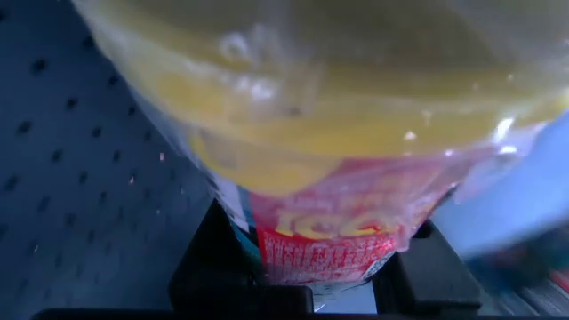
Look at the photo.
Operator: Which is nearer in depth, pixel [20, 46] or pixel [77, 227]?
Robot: pixel [20, 46]
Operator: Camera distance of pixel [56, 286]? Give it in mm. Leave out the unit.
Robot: 214
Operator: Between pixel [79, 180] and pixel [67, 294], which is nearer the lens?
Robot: pixel [79, 180]
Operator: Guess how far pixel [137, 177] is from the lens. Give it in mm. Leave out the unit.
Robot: 216
